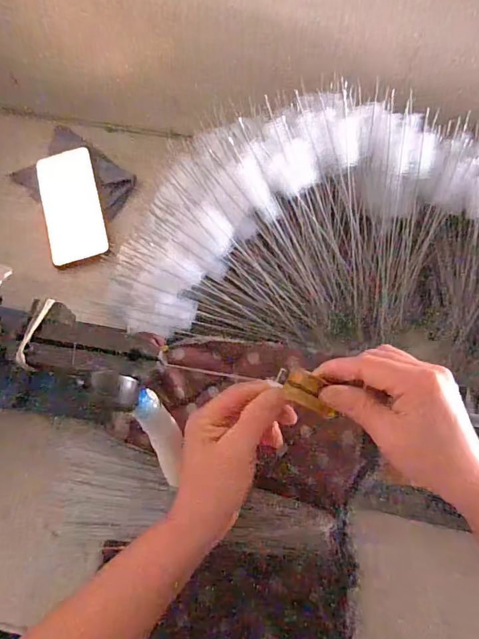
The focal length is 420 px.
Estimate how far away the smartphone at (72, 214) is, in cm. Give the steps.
Opposite edges: (60, 153), (82, 260)
True size across the view ≈ 14.1 cm
Size in the image = sqrt((82 - 60)^2 + (260 - 153)^2) = 109 px
Depth = focal length * true size / size in the image = 420 * 14.1 / 109 = 54.3 cm
